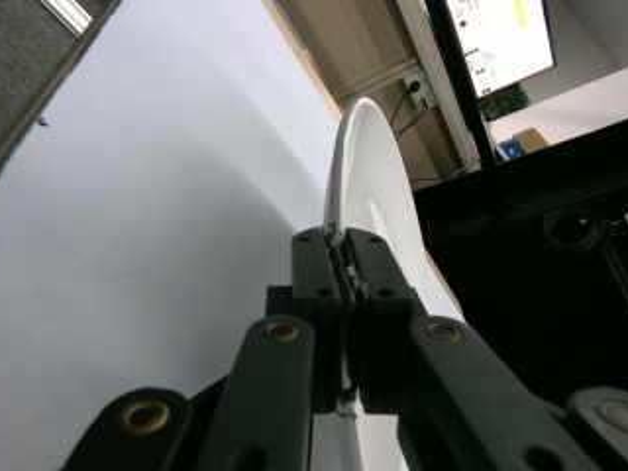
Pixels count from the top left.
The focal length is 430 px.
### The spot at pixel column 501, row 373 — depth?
6.1 cm

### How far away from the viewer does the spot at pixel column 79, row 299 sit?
12.3 cm

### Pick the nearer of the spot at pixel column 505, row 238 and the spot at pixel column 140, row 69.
the spot at pixel column 140, row 69

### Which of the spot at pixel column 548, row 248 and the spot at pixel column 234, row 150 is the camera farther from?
the spot at pixel column 548, row 248

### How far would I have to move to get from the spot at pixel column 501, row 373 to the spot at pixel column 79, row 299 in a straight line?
11.4 cm

